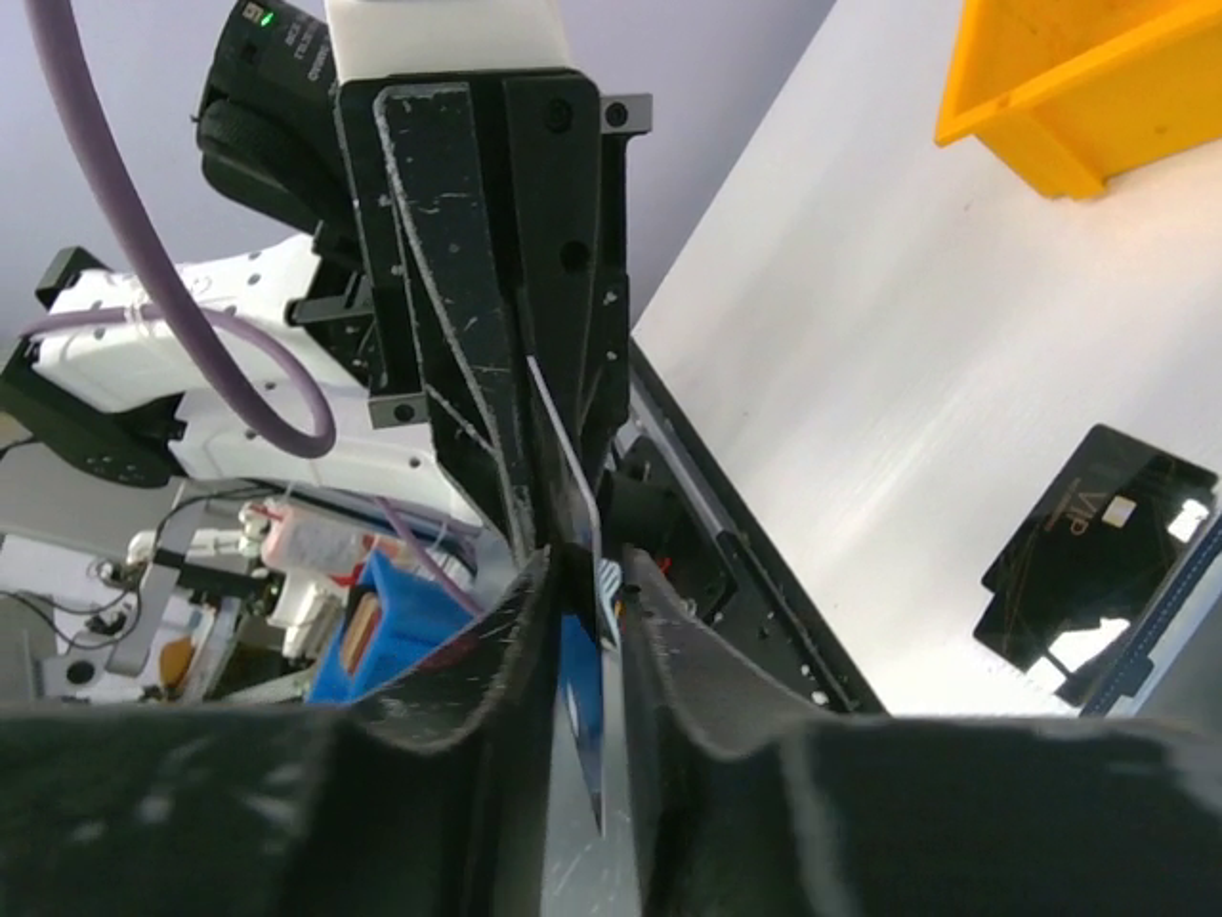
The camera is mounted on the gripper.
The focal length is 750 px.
Q1. How far into the scene is the orange bin, counting from the camera? Use cm.
A1. 30

Q2. What distance is the black card from the camera at? Use cm.
A2. 29

Q3. What does the black card measure lengthwise? Use cm.
A3. 10

Q4. Estimate the black card's real width, not how big it looks in the image. Use cm.
A4. 6

